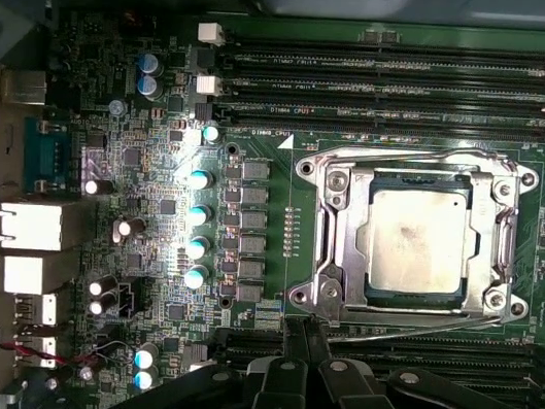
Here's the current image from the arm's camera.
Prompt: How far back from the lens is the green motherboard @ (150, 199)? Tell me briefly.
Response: Roughly 7.0 inches.

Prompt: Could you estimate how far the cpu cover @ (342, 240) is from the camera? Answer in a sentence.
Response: I'd estimate 6.7 inches.

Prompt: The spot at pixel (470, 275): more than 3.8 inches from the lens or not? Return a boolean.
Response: true

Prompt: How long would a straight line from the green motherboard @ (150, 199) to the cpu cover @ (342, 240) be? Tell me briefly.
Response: ~3.3 inches

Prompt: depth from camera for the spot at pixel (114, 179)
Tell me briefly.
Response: Estimated at 7.0 inches.

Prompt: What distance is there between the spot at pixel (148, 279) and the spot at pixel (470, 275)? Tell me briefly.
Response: About 5.4 inches, straight-line.

